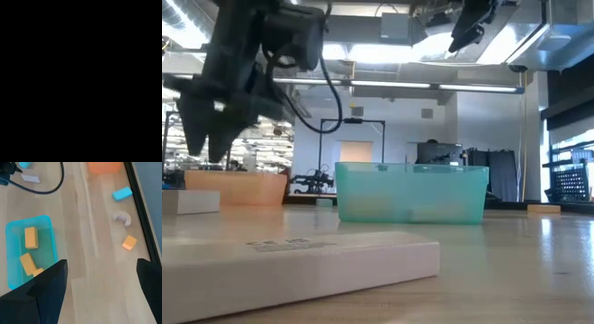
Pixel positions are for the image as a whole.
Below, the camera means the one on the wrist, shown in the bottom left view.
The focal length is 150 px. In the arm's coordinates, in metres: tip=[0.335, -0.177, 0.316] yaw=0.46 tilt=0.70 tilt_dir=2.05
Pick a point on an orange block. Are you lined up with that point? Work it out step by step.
Orange block: at (129, 243)
Going straight down, the gripper lands at: (93, 287)
Error right in the picture ≈ 0.104 m
Error up in the picture ≈ 0.120 m
Picture right, in the arm's axes = (cos(yaw), sin(yaw)) = (cos(0.46), sin(0.46)) = (0.896, 0.444)
Picture up, in the arm's axes = (-sin(yaw), cos(yaw)) = (-0.444, 0.896)
Move = error right · picture right + error up · picture up = 0.104 · (0.896, 0.444) + 0.120 · (-0.444, 0.896) = (0.040, 0.154) m
Goal = tip + move = (0.335, -0.177) + (0.040, 0.154) = (0.375, -0.023) m
Distance to move = √(0.040² + 0.154²) = 0.159 m
Lined up (within 0.02 m)? 0.159 ≥ 0.02, so no
